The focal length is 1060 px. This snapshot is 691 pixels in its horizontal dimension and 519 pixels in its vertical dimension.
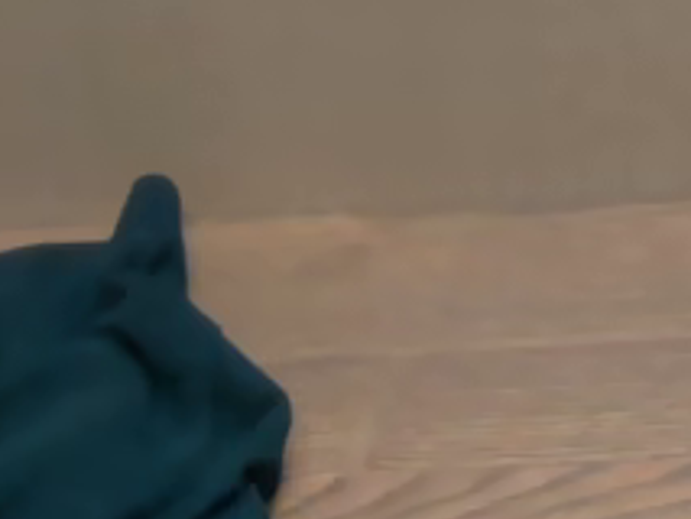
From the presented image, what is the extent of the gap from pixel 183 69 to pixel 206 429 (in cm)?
26.0

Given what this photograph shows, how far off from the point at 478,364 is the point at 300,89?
0.691ft

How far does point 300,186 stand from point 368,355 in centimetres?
17.2

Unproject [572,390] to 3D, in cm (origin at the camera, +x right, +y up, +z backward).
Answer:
(9.7, -5.6, -43.8)

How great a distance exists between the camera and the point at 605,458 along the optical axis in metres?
0.393

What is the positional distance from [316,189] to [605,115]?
0.562ft

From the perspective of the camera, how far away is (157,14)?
23.29 inches

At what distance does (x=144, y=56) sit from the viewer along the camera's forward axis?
1.978 ft

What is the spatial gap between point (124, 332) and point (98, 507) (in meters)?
0.117

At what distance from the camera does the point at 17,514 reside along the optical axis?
361 mm

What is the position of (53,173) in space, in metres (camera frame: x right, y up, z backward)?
(-0.159, 0.047, -0.641)

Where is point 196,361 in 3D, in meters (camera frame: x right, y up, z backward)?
(-0.057, -0.042, -0.439)

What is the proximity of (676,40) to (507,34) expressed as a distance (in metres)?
0.093

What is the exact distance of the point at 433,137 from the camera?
606 mm

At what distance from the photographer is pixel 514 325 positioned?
0.493 metres

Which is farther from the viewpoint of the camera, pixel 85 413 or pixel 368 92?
pixel 368 92

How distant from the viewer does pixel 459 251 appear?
574mm

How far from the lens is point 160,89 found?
61.1 cm

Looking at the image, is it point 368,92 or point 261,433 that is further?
point 368,92

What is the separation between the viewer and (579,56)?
1.887 ft

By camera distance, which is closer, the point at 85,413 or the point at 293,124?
the point at 85,413
